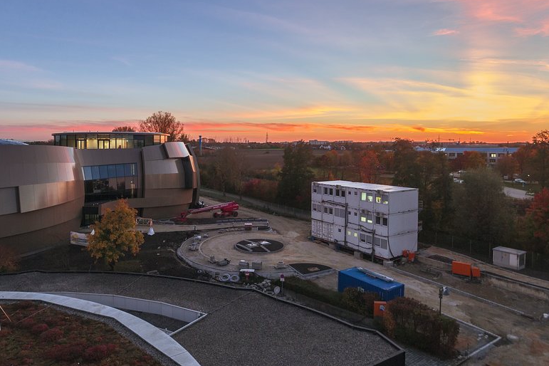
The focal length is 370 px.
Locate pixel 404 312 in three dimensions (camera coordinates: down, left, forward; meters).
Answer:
(7.80, -7.82, 24.95)

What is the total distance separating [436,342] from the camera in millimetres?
24195

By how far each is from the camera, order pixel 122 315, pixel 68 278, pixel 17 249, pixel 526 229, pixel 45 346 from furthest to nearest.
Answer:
pixel 526 229
pixel 17 249
pixel 68 278
pixel 122 315
pixel 45 346

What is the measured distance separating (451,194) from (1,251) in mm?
54902

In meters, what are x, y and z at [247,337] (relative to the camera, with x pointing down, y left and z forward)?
(8.07, 1.61, 20.72)

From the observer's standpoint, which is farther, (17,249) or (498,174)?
(498,174)

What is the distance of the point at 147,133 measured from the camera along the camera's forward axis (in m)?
59.5

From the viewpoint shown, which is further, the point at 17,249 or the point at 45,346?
the point at 17,249

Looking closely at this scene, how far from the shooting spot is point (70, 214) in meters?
44.1

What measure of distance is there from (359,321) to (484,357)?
725 centimetres

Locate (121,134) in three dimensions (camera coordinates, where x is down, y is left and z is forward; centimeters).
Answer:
(-780, 2487, 5646)

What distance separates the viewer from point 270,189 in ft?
257

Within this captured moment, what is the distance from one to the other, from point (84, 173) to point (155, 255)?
716 inches

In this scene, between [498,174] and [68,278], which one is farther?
[498,174]

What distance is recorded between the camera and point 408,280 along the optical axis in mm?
37708

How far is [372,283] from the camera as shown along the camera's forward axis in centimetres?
3063

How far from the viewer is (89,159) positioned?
49.2m

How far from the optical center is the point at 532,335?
28.2 metres

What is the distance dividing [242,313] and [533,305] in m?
24.7

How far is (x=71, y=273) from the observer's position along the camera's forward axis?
29762 millimetres

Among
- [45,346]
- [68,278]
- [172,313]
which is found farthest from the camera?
[68,278]

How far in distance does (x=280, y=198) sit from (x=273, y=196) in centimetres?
298

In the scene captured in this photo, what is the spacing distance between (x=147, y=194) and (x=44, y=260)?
19379 mm
